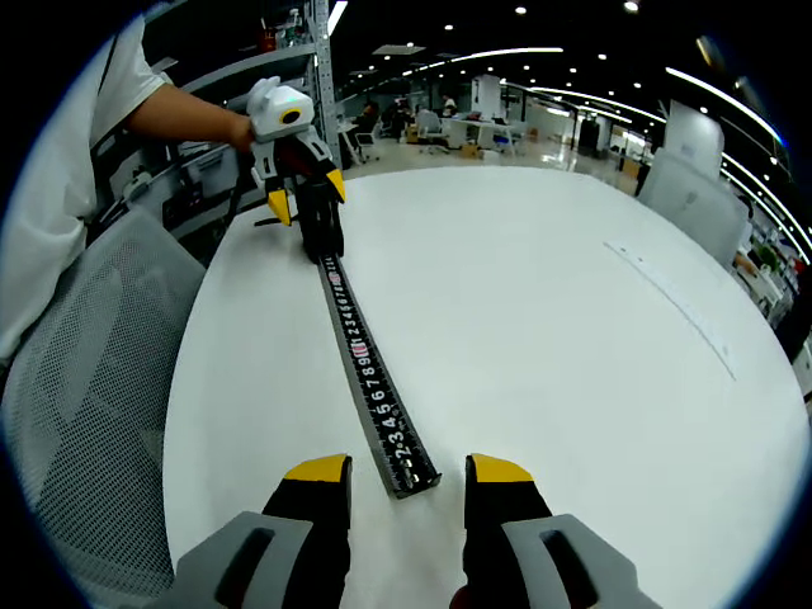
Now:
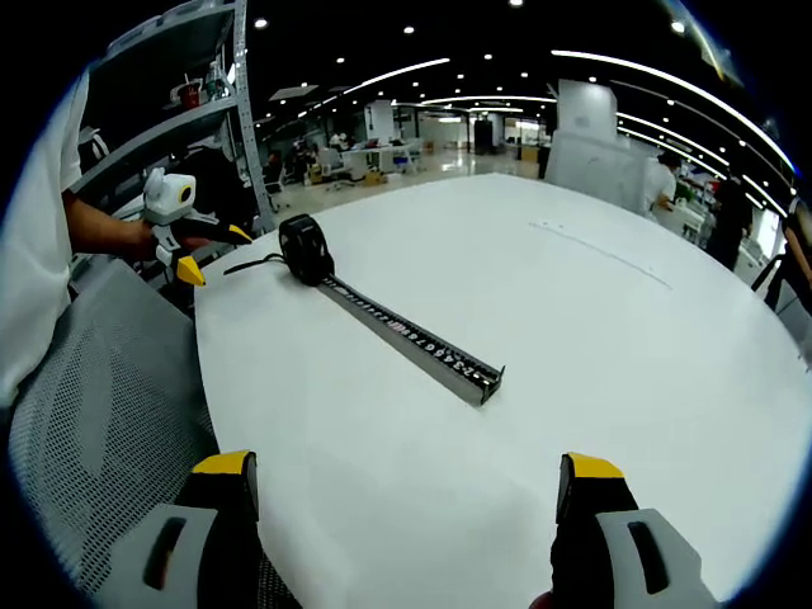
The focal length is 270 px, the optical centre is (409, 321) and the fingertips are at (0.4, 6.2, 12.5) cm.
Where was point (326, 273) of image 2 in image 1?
[332, 252]
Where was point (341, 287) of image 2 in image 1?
[338, 273]
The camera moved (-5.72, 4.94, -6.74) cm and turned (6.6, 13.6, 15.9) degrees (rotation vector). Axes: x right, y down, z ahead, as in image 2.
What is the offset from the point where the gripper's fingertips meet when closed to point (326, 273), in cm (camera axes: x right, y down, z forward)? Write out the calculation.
In image 1: (332, 252)
Lens distortion: small
Corrected for the turn = (332, 252) rotated by (-6.6, -13.6, -15.9) degrees = (245, 313)
Disparity in x = 245 - 326 = -81 px
Pixels from centre = 245 - 409 = -164 px
Depth = (focal length * move right - pixels from centre * move ahead) / disparity = (270 * (-5.72) - (-164) * (-6.74)) / (-81) = (-1544.4 - 1105.36) / (-81) = -2649.76 / (-81) = 32.7 cm
Right of the camera ≈ -10.5 cm
Down from the camera ≈ -6.1 cm
From the fingertips = (right, down, depth) - fingertips = (-10.5, -6.1, 32.7) - (0.4, 6.2, 12.5) = (-10.9, -12.3, 20.2) cm
Would the fingertips close on that exact spot? no
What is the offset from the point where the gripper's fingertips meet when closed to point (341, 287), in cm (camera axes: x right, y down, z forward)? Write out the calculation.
In image 1: (338, 273)
Lens distortion: small
Corrected for the turn = (338, 273) rotated by (-6.6, -13.6, -15.9) degrees = (258, 334)
Disparity in x = 258 - 341 = -83 px
Pixels from centre = 258 - 409 = -151 px
Depth = (focal length * move right - pixels from centre * move ahead) / disparity = (270 * (-5.72) - (-151) * (-6.74)) / (-83) = (-1544.4 - 1017.74) / (-83) = -2562.14 / (-83) = 30.9 cm
Right of the camera ≈ -7.9 cm
Down from the camera ≈ -4.0 cm
From the fingertips = (right, down, depth) - fingertips = (-7.9, -4.0, 30.9) - (0.4, 6.2, 12.5) = (-8.3, -10.2, 18.4) cm
Would the fingertips close on that exact spot? no
